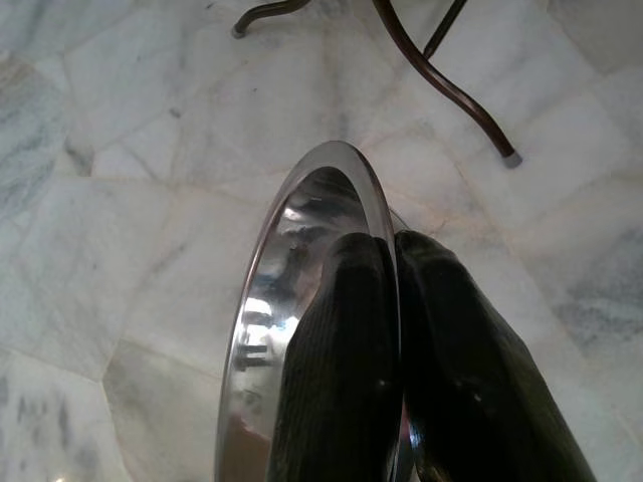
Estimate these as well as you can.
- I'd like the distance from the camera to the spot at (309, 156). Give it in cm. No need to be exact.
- 17 cm
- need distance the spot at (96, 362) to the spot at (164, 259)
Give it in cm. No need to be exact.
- 23 cm
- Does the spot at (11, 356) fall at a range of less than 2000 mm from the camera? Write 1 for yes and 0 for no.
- 1
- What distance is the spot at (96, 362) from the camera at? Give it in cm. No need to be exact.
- 78 cm
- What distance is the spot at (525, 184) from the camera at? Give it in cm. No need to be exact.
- 68 cm
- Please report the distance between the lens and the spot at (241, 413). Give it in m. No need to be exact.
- 0.22 m
